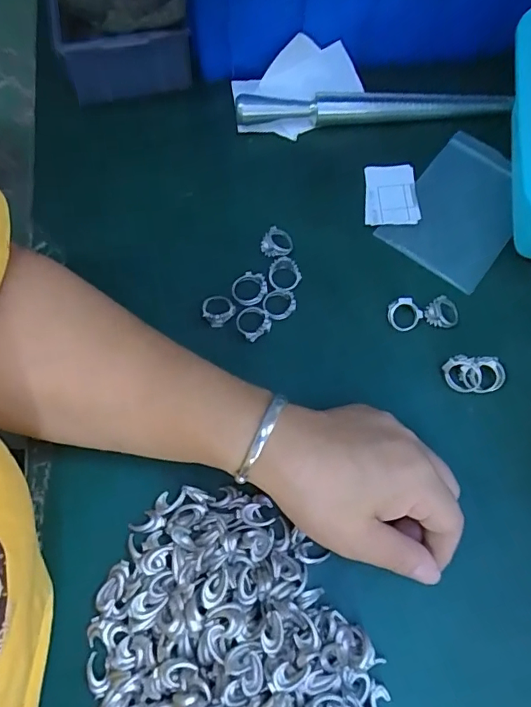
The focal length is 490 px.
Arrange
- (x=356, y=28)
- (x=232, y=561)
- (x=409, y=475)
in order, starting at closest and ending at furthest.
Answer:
(x=409, y=475), (x=232, y=561), (x=356, y=28)

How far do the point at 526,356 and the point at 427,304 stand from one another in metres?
0.07

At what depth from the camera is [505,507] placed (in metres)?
0.30

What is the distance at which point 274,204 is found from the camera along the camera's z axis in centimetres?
36.7

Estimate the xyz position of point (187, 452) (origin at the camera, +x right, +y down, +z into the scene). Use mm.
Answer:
(-42, 53, 264)

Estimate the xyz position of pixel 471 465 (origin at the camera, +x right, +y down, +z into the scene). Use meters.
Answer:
(0.129, 0.070, 0.309)

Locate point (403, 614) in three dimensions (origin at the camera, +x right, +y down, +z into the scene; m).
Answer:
(0.079, 0.150, 0.283)

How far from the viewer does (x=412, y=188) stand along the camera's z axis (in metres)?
0.36

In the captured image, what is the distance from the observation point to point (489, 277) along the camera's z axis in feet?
1.12

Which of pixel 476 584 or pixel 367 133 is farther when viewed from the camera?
pixel 367 133

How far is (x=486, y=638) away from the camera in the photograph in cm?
27.9

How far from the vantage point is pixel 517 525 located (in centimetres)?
29.9

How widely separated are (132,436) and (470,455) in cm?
20.6

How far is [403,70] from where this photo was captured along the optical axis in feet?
1.33

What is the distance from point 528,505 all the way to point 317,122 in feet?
1.00

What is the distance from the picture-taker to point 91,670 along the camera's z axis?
253 mm

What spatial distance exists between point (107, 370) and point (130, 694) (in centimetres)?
16.3

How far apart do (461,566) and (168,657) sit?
6.87 inches

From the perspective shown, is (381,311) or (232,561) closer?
(232,561)

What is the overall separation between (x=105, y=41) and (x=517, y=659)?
1.572 ft

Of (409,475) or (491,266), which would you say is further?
(491,266)

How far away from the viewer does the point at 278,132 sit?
38.6 cm

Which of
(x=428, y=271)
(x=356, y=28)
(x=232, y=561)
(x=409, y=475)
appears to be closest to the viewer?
(x=409, y=475)
